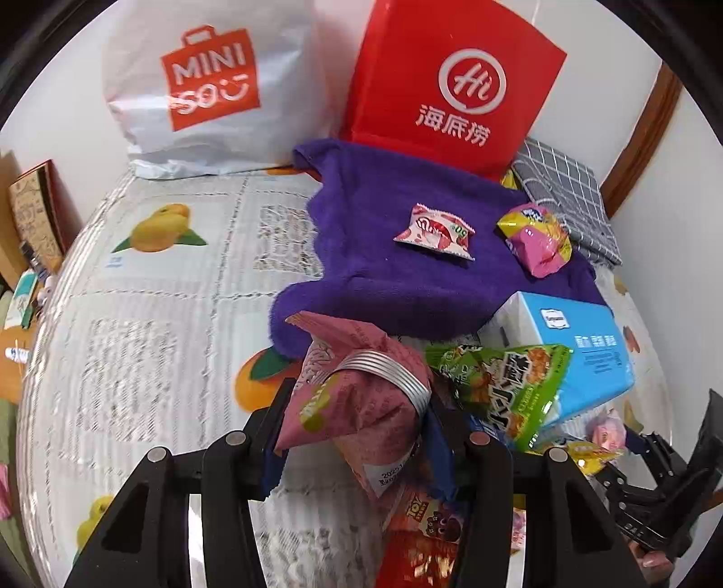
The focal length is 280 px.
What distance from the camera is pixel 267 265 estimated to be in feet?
0.631

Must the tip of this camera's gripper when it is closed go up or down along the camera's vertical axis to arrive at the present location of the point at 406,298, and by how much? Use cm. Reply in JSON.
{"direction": "up", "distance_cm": 4.4}

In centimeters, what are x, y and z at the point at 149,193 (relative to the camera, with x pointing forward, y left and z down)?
(21.0, 21.6, -12.6)

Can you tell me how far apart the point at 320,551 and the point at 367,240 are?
221 mm

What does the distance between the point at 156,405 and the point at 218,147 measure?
0.790ft

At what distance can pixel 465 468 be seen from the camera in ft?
0.217

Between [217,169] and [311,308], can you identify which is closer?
[311,308]

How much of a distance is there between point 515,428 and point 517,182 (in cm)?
38.4

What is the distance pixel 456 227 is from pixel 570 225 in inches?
8.58

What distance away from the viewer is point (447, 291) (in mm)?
169

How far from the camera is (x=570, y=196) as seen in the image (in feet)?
1.217

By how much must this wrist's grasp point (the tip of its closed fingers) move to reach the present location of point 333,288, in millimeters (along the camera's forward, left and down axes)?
(20, 12, -49)

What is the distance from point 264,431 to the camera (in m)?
0.078

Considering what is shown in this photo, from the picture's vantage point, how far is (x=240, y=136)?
210 millimetres

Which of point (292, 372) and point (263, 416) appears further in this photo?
point (292, 372)

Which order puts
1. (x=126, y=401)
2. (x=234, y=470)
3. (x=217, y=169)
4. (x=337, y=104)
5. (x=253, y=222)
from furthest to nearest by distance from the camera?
(x=337, y=104)
(x=217, y=169)
(x=253, y=222)
(x=126, y=401)
(x=234, y=470)

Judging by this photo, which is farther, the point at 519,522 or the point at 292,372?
the point at 292,372

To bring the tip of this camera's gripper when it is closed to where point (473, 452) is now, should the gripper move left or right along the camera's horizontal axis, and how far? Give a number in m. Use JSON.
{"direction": "right", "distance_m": 0.034}

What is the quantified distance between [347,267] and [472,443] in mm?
118

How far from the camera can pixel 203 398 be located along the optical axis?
0.439ft

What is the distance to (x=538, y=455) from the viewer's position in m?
0.067

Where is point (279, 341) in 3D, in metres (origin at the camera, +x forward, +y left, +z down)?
(0.153, 0.044, 0.016)

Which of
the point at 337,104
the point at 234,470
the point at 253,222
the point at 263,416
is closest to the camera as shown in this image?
the point at 234,470

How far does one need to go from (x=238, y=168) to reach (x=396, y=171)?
0.178m

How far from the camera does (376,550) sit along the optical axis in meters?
0.108

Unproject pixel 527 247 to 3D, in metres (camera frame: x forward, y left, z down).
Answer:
(0.250, -0.182, -0.071)

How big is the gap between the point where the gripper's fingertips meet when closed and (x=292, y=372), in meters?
0.045
